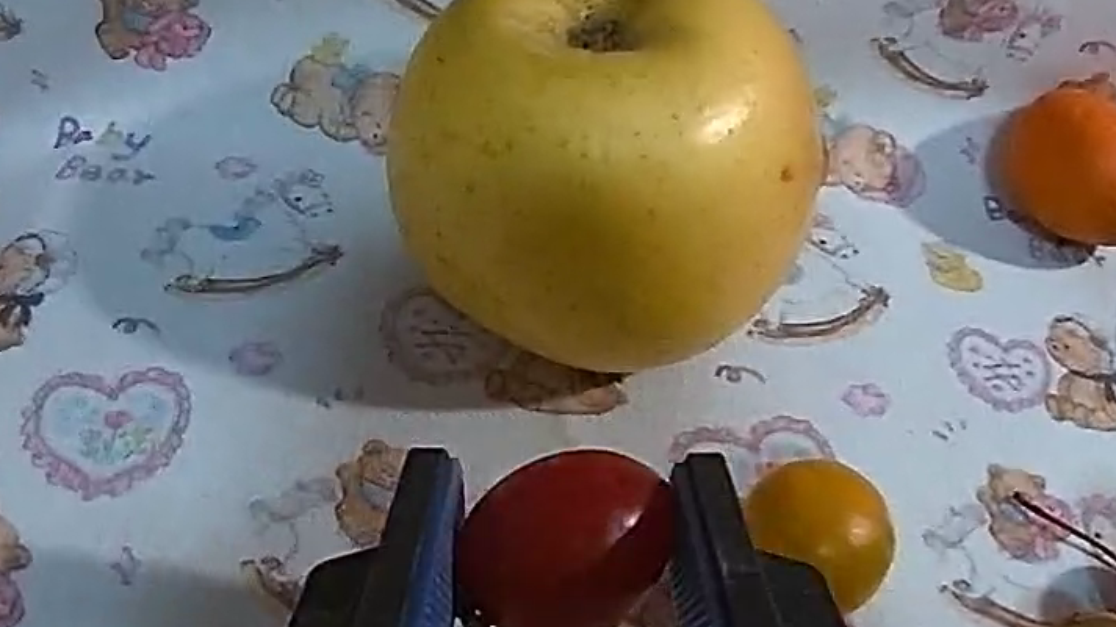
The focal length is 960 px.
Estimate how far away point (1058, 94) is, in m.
0.237
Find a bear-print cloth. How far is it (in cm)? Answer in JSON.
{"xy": [58, 333], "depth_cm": 19.1}
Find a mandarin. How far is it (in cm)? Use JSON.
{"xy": [1085, 164], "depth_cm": 22.4}
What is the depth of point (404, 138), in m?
0.171
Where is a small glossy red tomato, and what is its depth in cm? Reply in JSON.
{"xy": [562, 544], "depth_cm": 10.7}
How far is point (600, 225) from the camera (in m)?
0.155
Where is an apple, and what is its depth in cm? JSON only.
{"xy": [606, 157], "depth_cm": 15.3}
